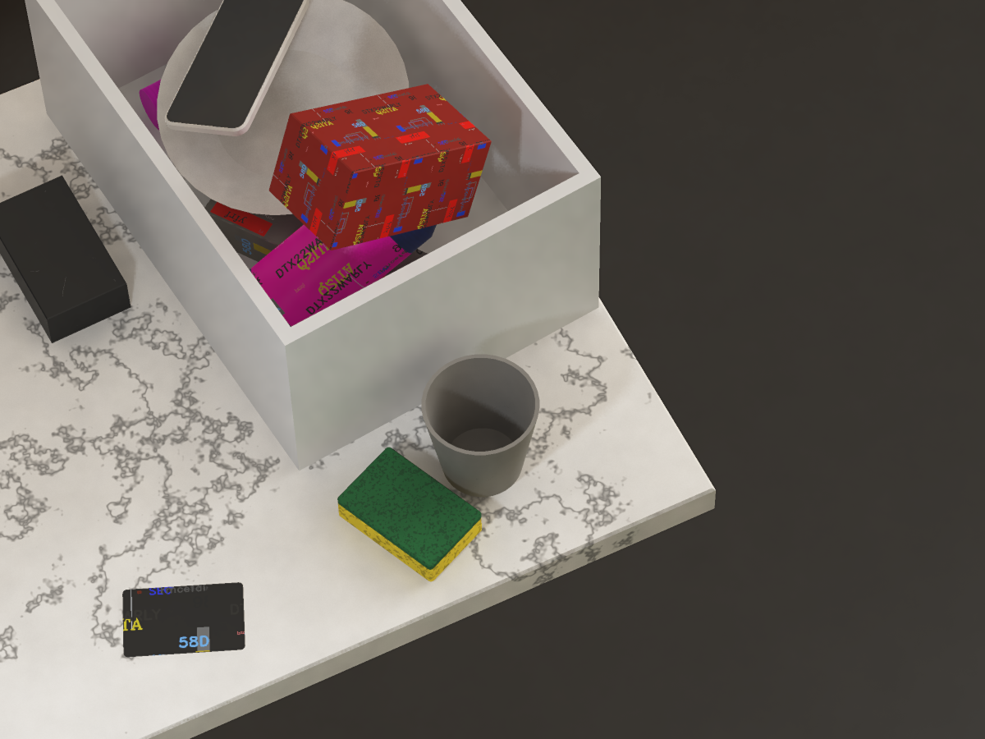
Straight-line distance, the cup at (x=481, y=421) to the card at (x=183, y=619)?
a. 0.4 m
b. 0.3 m
b
What is the distance between the camera and the card at (x=183, y=619)?
a. 0.3 m
b. 0.6 m
c. 2.7 m
d. 1.3 m
c
Along the viewing direction, how far away is the cup at (x=481, y=421)?
a. 1.3 m
b. 6.0 m
c. 2.8 m
d. 12.8 m
c
What's the camera depth reading for the spot at pixel (x=158, y=436)?
a. 1.0 m
b. 2.8 m
c. 0.6 m
d. 1.7 m
b
